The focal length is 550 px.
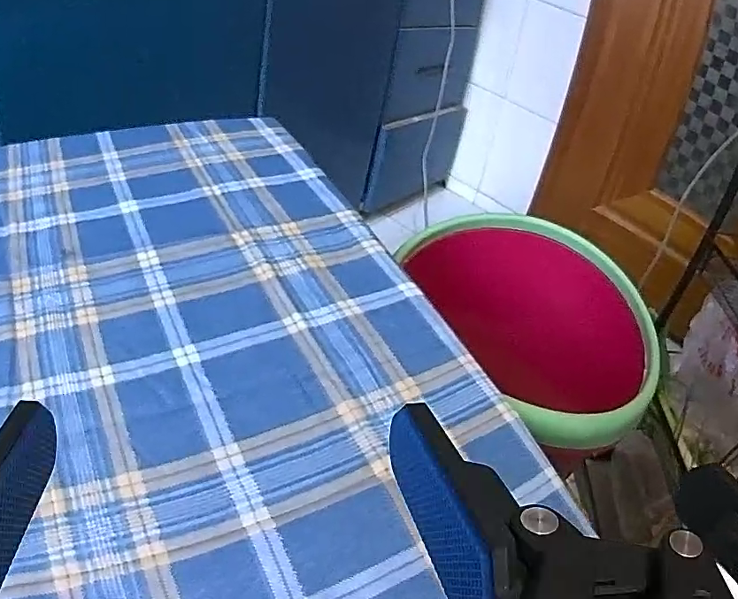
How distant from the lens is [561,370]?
533 millimetres

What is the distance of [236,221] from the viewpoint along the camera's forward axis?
35.9cm

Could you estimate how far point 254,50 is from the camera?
0.767 m

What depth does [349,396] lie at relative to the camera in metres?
0.271

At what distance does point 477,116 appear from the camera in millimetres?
1400

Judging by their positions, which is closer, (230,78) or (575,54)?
(230,78)

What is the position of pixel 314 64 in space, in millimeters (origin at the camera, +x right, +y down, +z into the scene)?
(-81, -410, 891)

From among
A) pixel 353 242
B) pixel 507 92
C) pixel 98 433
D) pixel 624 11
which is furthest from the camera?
pixel 507 92

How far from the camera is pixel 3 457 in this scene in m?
0.077

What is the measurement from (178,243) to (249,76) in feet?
1.843

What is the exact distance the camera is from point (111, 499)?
0.653ft

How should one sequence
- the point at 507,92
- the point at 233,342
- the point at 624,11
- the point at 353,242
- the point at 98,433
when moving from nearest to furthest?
the point at 98,433 < the point at 233,342 < the point at 353,242 < the point at 624,11 < the point at 507,92

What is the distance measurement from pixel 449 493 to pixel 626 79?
1244mm

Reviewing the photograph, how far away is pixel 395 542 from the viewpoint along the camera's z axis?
217mm

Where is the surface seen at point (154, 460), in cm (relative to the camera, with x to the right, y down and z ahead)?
(-9.1, 7.2, 21.9)

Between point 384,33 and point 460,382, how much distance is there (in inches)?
35.35

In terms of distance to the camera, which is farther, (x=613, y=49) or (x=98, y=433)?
(x=613, y=49)

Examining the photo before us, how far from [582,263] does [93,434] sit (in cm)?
42.7

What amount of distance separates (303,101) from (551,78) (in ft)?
2.230

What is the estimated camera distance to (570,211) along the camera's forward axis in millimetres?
1301

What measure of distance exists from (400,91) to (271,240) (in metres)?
0.903

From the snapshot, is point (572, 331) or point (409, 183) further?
point (409, 183)

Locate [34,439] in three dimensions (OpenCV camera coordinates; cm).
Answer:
(-6.3, 2.9, 8.9)
